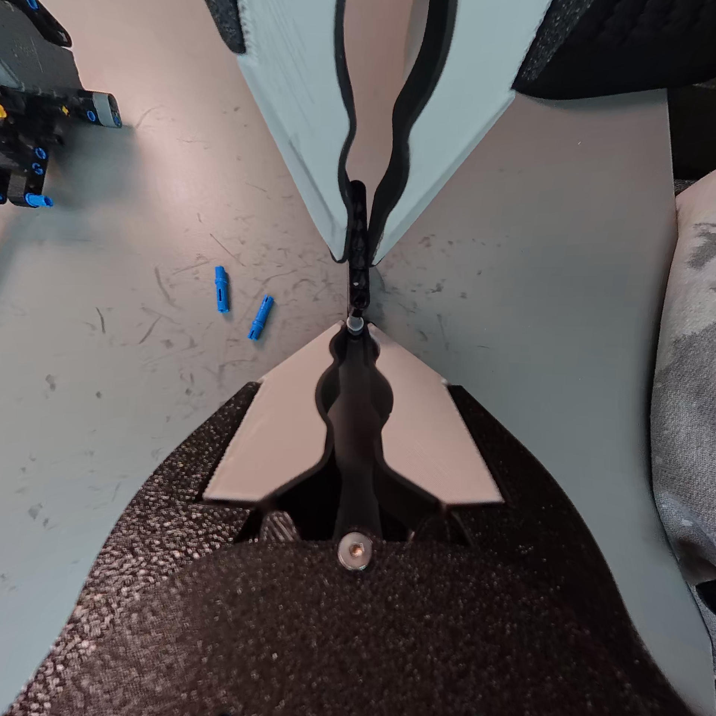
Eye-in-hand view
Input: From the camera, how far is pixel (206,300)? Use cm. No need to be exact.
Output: 16 cm
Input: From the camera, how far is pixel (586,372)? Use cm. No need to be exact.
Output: 16 cm
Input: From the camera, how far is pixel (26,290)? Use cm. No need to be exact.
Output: 15 cm
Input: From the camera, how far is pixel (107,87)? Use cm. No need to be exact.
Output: 18 cm
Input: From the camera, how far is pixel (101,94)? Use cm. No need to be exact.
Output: 16 cm
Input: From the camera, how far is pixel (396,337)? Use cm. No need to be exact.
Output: 16 cm
